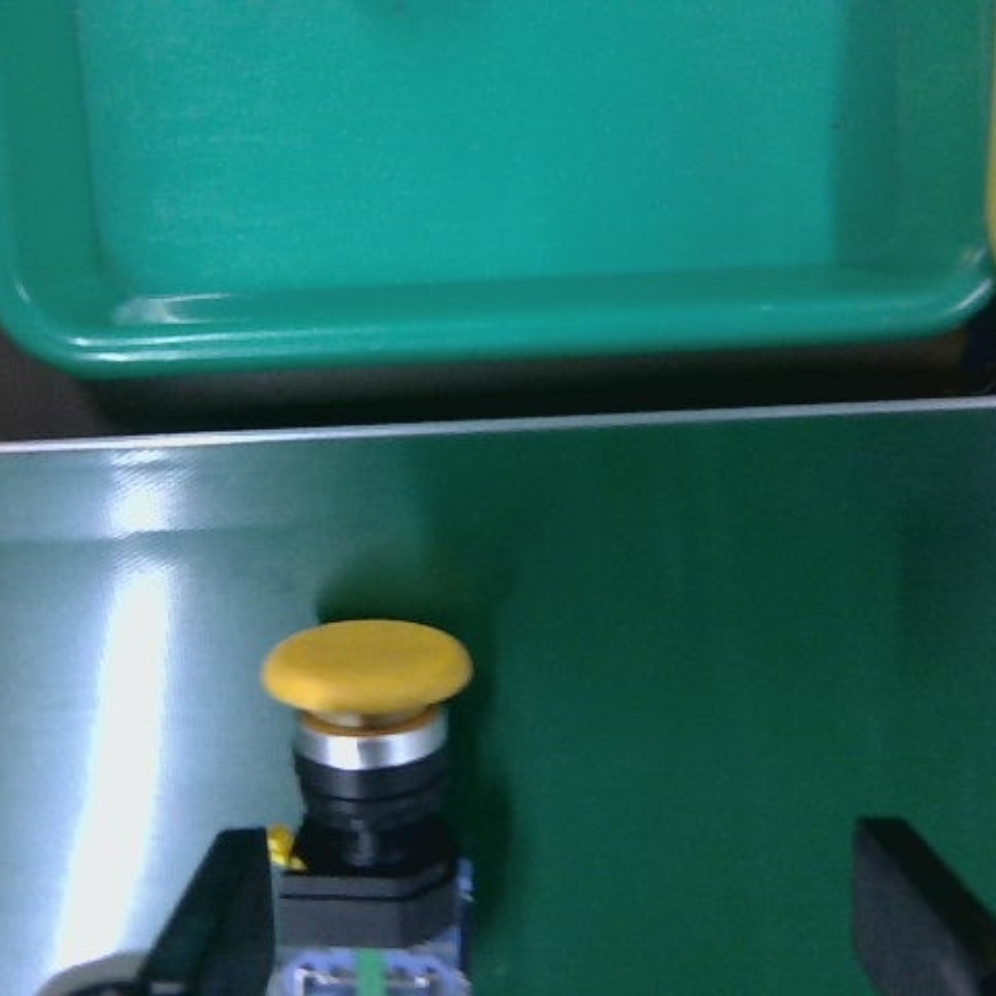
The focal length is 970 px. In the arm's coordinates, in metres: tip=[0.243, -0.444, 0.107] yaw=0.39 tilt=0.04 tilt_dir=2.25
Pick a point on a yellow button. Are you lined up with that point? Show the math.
Yellow button: pixel (362, 665)
Going straight down, the gripper lands at: (544, 766)
Gap right in the picture ≈ -0.034 m
Gap up in the picture ≈ 0.028 m
Picture right, in the arm's axes = (cos(yaw), sin(yaw)) = (cos(0.39), sin(0.39)) = (0.925, 0.380)
Picture up, in the arm's axes = (-sin(yaw), cos(yaw)) = (-0.380, 0.925)
Move = gap right * picture right + gap up * picture up = -0.034 * (0.925, 0.380) + 0.028 * (-0.380, 0.925) = (-0.042, 0.013) m
Goal = tip + move = (0.243, -0.444) + (-0.042, 0.013) = (0.201, -0.431) m
Length of the move = sqrt((-0.042)^2 + 0.013^2) = 0.044 m
Lined up (within 0.02 m)? 0.044 >= 0.02, so no
